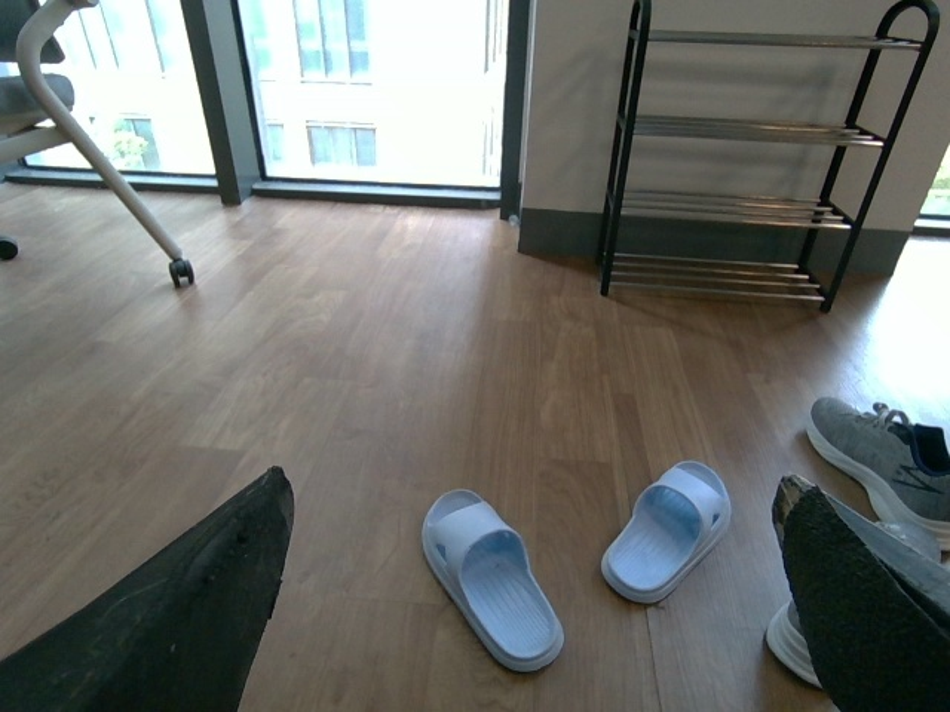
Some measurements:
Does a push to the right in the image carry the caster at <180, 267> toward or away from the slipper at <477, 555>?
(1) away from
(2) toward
2

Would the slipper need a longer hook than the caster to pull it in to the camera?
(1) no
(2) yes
1

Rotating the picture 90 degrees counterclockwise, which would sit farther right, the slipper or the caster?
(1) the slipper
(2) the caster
1

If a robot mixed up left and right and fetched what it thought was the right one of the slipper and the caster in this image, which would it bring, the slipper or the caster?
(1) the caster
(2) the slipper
1

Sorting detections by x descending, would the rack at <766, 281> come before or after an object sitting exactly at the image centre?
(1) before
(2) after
1

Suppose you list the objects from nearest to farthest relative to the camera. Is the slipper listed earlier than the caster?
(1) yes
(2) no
1

